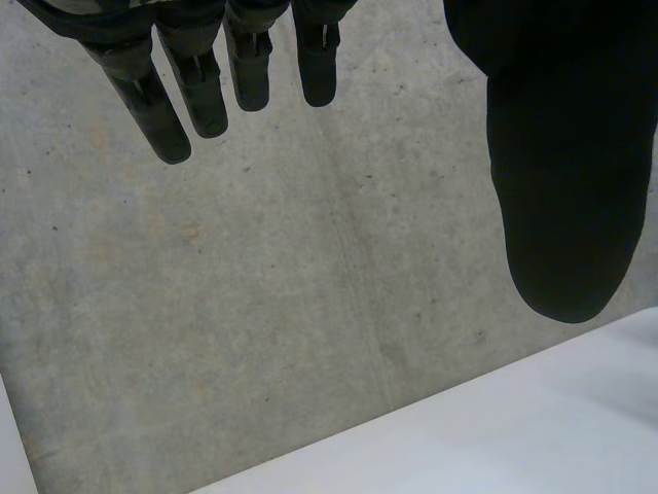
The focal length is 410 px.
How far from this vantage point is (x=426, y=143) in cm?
76.5

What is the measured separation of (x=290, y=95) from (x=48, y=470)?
2.349ft

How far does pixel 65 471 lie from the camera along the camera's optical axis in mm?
619

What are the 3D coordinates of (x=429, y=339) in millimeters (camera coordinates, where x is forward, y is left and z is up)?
(759, -187, -167)

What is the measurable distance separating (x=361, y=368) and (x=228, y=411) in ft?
0.785

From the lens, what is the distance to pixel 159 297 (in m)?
0.654

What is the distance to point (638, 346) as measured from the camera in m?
0.719

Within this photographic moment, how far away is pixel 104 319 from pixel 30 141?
0.975 feet

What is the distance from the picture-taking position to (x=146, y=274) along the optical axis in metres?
0.650

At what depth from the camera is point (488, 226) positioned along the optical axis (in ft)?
2.601

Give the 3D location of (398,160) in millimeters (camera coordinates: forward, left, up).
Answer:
(752, -127, 168)

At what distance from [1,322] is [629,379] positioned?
973 millimetres

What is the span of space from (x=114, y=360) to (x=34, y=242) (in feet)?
0.721

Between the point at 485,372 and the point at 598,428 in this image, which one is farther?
the point at 485,372

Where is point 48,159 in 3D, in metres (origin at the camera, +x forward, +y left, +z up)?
(0.622, 0.437, 0.142)

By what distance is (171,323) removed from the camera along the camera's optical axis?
657 millimetres

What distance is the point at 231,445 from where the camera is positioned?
26.53 inches

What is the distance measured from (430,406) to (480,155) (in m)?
0.484

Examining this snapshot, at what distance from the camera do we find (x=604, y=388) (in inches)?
24.63

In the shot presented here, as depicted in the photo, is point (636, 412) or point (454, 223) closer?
point (636, 412)
